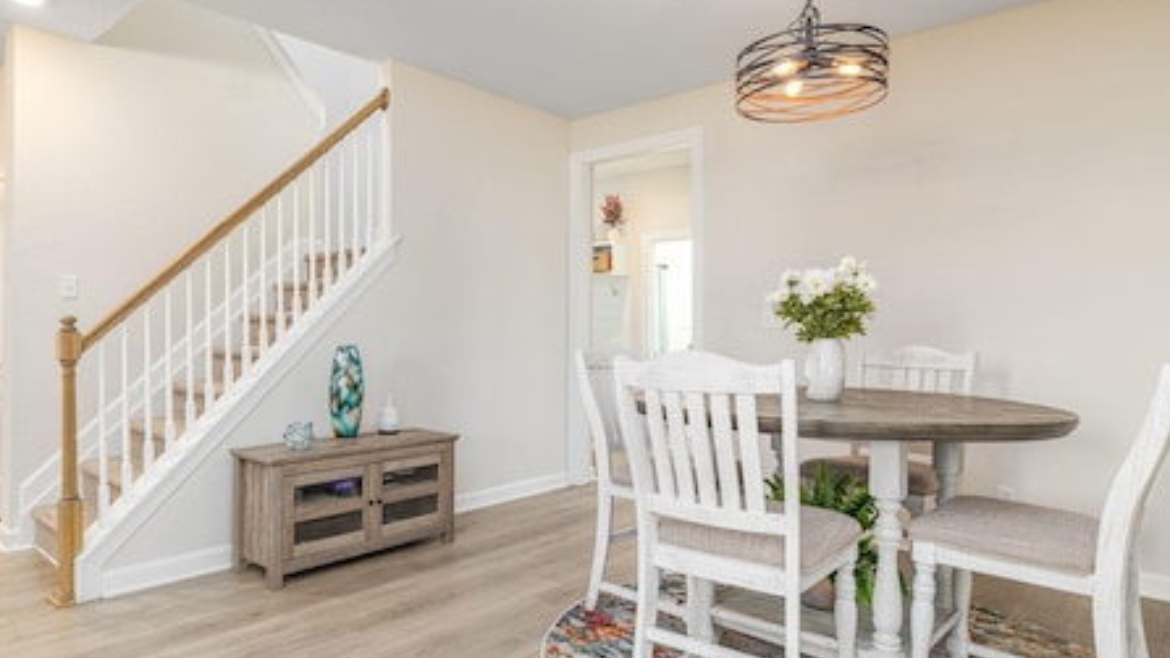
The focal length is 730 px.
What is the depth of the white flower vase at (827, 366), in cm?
239.3
